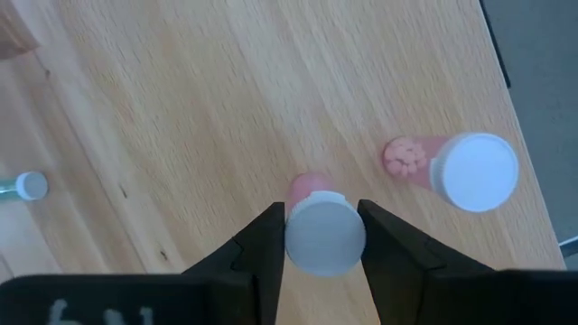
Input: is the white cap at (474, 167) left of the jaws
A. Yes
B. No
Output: B.
